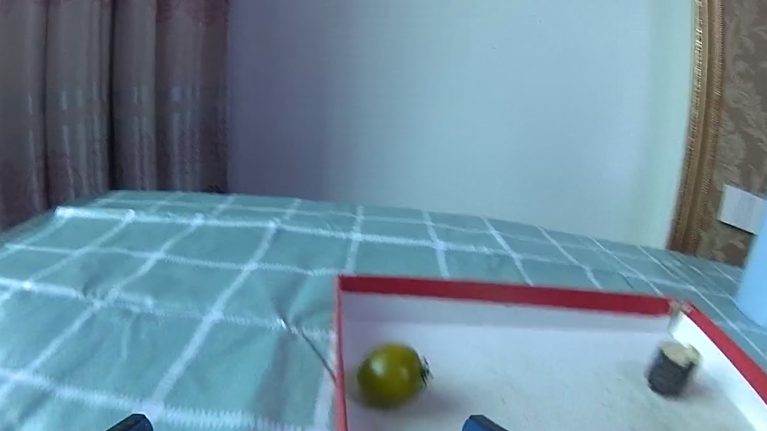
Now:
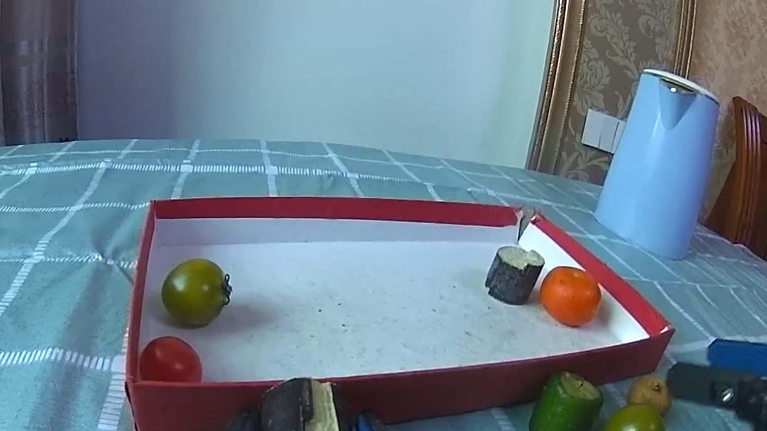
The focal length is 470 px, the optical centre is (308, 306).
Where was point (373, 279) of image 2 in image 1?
[547, 369]
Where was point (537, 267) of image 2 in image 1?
[695, 364]
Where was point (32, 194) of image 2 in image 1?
[201, 246]
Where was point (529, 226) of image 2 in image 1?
[684, 318]
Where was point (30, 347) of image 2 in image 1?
[217, 411]
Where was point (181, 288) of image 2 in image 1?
[380, 372]
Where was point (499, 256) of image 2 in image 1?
[663, 352]
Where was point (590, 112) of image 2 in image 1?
[727, 188]
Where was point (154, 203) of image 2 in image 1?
[338, 278]
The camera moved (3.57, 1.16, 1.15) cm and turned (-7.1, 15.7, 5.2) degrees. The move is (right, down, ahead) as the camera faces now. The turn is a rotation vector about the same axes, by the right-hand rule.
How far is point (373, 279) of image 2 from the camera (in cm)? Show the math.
In image 1: (547, 369)
Lens distortion: too large to triangulate
Depth ~ 30.3 cm
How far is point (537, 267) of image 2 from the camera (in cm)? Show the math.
In image 1: (695, 364)
Lens distortion: too large to triangulate
Depth ~ 28.5 cm
